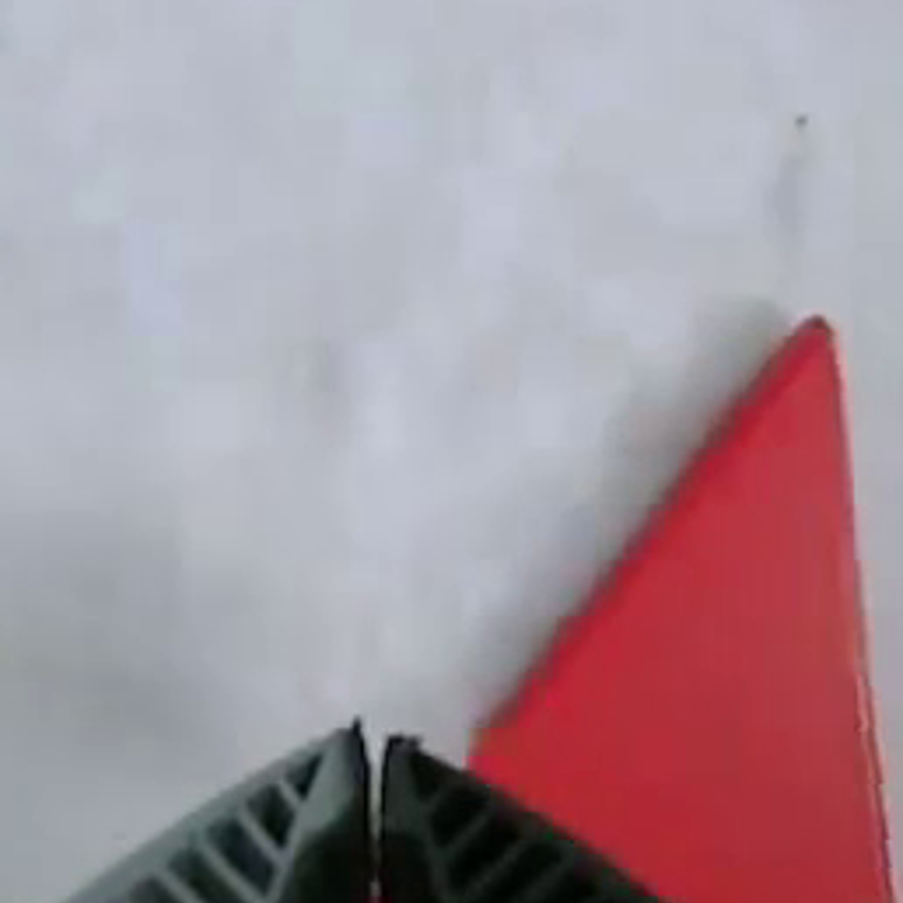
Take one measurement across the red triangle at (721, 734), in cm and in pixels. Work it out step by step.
Real size ≈ 3.5 cm
Edges: (473, 760), (870, 720)
Size in the image = √((870 - 473)² + (760 - 720)²) = 399 px
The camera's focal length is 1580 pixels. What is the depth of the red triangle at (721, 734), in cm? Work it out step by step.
Distance = focal length × real size / size in the image = 1580 × 3.5 / 399 = 13.9 cm
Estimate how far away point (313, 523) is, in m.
0.143
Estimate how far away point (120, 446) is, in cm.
14.2
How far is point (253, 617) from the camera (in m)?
0.144
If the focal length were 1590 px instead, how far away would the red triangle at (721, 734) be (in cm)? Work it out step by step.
Distance = focal length × real size / size in the image = 1590 × 3.5 / 399 = 13.9 cm
